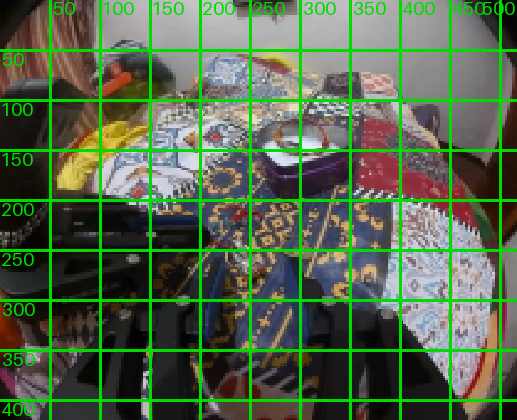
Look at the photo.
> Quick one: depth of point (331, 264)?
12.3cm
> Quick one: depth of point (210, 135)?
25.7cm
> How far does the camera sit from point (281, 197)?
17.3cm
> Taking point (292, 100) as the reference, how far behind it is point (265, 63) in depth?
31.2cm
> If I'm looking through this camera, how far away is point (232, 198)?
18.7cm
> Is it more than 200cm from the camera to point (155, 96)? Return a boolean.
false
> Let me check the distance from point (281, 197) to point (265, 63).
72.4cm
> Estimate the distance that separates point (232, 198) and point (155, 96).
179.0cm
